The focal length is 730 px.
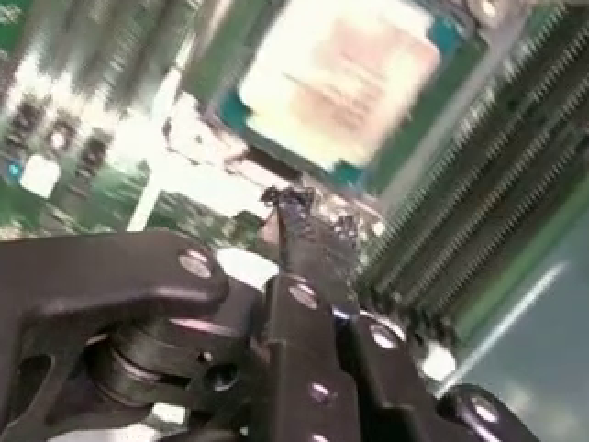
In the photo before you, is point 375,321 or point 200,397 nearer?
point 200,397

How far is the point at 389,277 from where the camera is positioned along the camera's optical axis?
9.21 inches

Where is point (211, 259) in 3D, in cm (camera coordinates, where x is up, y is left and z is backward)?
(-0.6, 1.4, -11.9)

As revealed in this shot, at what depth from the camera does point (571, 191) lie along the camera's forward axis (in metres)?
0.23

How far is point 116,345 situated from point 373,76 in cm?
11.9

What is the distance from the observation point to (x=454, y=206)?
0.23 meters

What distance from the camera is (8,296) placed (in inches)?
3.29

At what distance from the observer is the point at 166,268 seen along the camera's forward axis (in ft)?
0.35

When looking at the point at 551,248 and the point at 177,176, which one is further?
the point at 551,248

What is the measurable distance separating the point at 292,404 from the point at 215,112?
12.9cm

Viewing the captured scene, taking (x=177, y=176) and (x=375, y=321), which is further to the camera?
(x=177, y=176)

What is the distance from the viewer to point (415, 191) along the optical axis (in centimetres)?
22.2

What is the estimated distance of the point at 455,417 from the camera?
116mm

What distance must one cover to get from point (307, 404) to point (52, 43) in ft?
0.46

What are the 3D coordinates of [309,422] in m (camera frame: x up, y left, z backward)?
(-0.024, -0.002, -0.084)

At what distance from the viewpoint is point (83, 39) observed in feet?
0.63

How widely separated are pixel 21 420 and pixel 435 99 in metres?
0.15

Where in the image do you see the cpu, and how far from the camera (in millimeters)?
(344, 55), 196 millimeters
